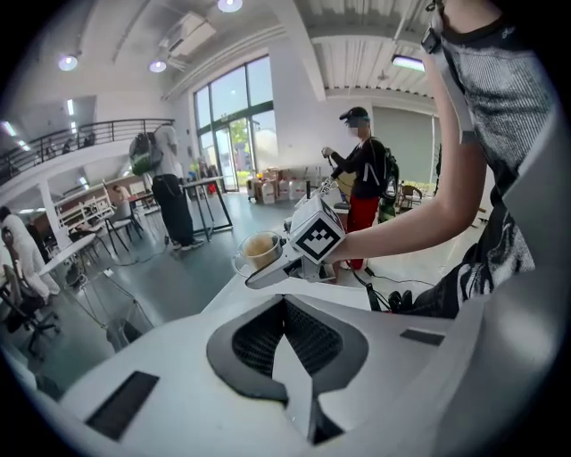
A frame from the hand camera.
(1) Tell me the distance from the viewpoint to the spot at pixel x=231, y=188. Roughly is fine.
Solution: Along the camera's viewing axis, the spot at pixel x=231, y=188 is 485 centimetres out.
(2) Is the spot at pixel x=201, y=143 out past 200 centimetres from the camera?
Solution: yes
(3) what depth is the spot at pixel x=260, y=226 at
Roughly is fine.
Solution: The spot at pixel x=260, y=226 has a depth from the camera of 200 centimetres.
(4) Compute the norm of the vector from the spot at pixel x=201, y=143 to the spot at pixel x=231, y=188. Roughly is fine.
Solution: The Euclidean distance from the spot at pixel x=201, y=143 to the spot at pixel x=231, y=188 measures 232 centimetres.
